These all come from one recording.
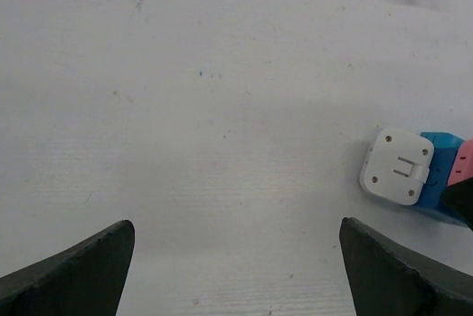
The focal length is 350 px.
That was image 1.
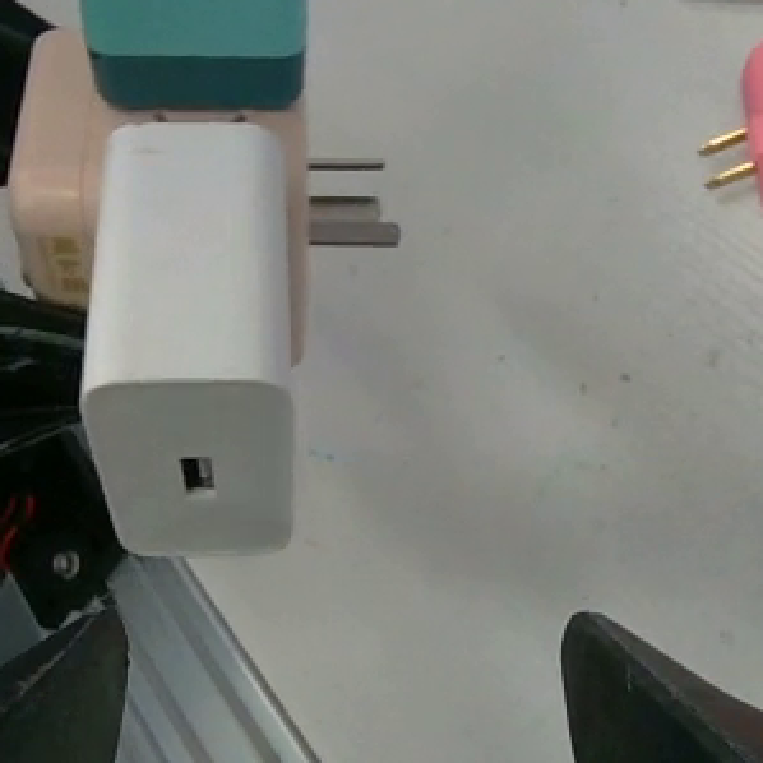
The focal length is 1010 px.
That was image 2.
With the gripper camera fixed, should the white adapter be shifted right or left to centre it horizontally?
right
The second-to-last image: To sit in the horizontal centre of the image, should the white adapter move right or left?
left
